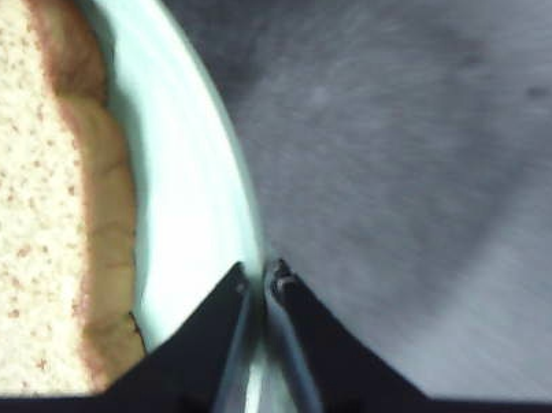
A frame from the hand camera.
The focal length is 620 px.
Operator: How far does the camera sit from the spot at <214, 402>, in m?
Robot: 0.082 m.
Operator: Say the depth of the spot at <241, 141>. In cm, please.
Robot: 25.2 cm.
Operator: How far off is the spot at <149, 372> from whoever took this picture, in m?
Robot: 0.087 m.
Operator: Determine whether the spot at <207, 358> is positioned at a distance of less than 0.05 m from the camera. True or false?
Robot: False.
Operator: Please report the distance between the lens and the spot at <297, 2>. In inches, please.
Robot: 9.5 in.
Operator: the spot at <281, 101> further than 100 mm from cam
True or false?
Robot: True.
